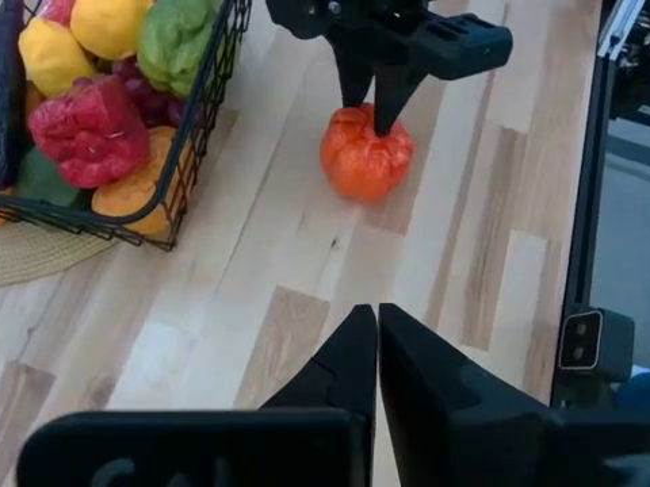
If I'm looking through this camera, how far away is the spot at pixel 412,356, in metres? 0.075 m, roughly.
Estimate depth: the spot at pixel 649,244. (Unit: metres) It's roughly 1.241 m from the lens.
Compared with the spot at pixel 387,106, is the spot at pixel 603,157 closer to the camera? Yes or no? no
Compared with the spot at pixel 347,329, is the spot at pixel 599,164 closer to the camera? Yes or no? no
